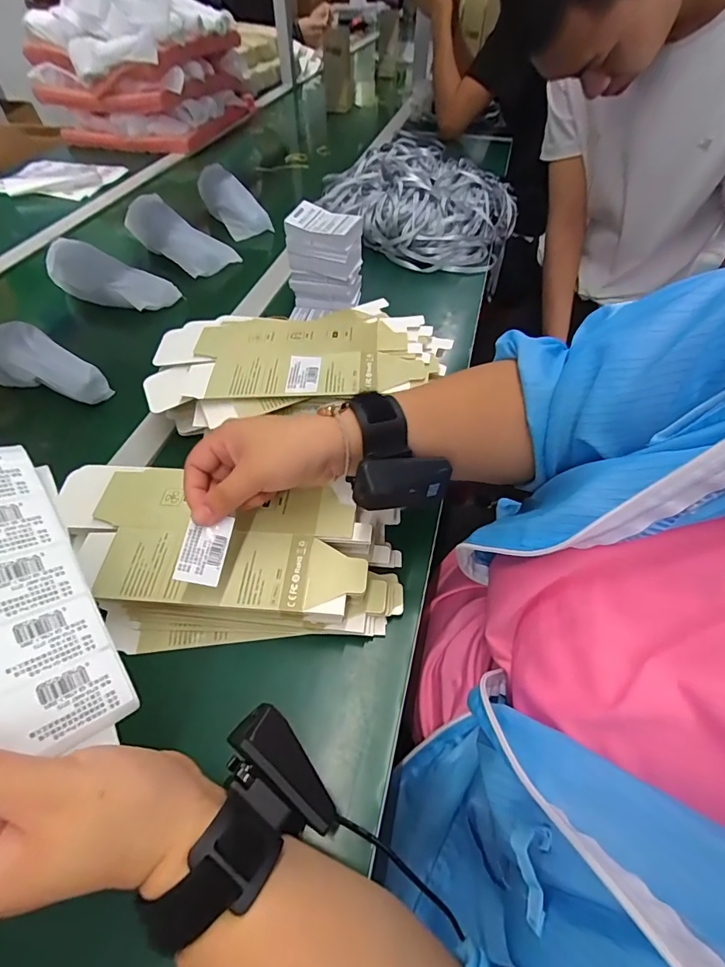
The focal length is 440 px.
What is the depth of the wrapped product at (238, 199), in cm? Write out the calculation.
Edge pixels: (204, 168), (263, 234)
Physical span ≈ 16.4 cm
Span in pixels = sqrt((263 - 204)^2 + (234 - 168)^2) = 89 px
Distance from the camera = focal length * physical span / span in pixels = 440 * 16.4 / 89 = 81.1 cm
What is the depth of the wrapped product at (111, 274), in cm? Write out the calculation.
Edge pixels: (49, 247), (173, 305)
Physical span ≈ 19.8 cm
Span in pixels = sqrt((173 - 49)^2 + (305 - 247)^2) = 137 px
Distance from the camera = focal length * physical span / span in pixels = 440 * 19.8 / 137 = 63.6 cm
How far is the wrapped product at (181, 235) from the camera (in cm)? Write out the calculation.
Edge pixels: (129, 206), (220, 271)
Physical span ≈ 18.3 cm
Span in pixels = sqrt((220 - 129)^2 + (271 - 206)^2) = 112 px
Distance from the camera = focal length * physical span / span in pixels = 440 * 18.3 / 112 = 71.9 cm
